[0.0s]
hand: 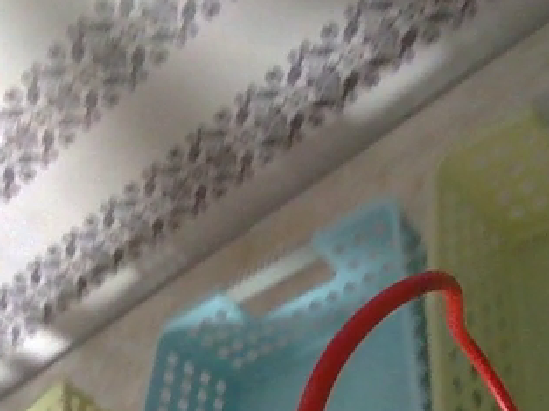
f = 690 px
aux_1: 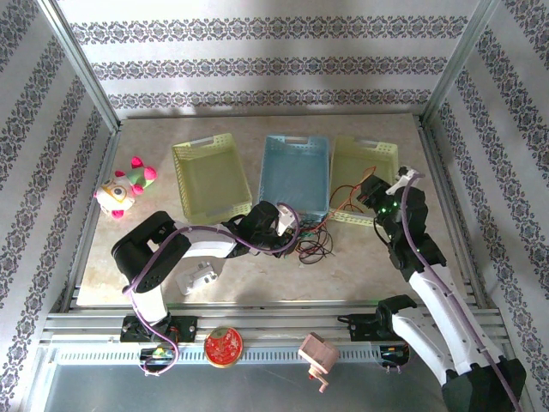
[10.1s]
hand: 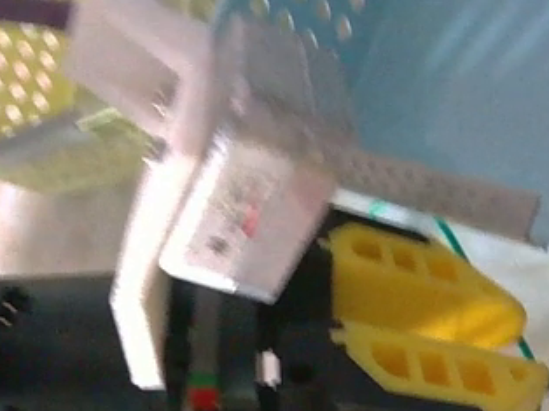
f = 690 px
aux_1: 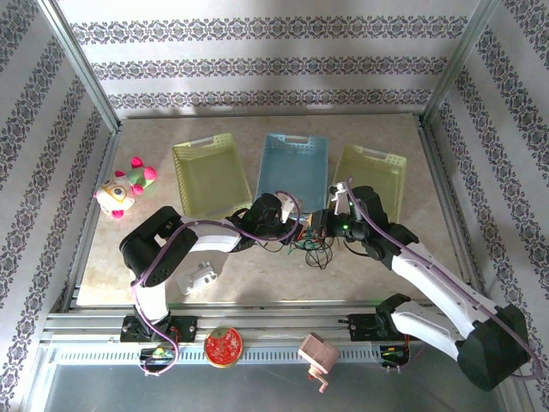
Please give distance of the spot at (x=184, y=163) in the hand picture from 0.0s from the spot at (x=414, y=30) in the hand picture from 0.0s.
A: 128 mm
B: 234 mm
B
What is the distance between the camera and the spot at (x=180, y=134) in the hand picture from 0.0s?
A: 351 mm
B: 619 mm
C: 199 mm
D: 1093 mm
B
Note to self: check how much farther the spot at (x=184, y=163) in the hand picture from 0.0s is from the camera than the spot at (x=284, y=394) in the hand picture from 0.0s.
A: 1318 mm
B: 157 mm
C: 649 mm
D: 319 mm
B
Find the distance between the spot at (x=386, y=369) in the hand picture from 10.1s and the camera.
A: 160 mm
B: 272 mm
A
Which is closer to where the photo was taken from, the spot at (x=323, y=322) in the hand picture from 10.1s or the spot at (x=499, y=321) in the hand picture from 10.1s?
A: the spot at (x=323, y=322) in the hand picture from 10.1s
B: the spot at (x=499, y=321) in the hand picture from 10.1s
A
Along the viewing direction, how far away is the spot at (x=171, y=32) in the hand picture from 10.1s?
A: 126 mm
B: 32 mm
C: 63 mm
A
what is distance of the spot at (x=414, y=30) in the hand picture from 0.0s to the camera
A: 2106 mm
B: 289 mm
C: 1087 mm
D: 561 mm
D
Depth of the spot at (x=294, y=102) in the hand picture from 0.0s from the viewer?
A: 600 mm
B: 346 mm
A
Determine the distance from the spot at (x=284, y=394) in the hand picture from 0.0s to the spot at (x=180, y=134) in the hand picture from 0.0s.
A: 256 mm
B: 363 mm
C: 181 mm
A
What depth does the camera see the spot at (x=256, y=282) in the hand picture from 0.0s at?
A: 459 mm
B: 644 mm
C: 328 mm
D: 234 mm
A
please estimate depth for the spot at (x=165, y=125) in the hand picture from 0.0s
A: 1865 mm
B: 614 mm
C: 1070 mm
B
